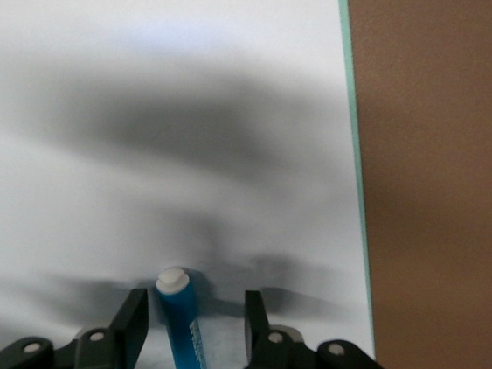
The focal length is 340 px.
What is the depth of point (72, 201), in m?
0.150
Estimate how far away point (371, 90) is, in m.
0.139
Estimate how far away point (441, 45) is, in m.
0.135
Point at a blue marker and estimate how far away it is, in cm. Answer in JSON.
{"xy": [184, 334], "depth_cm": 15.6}
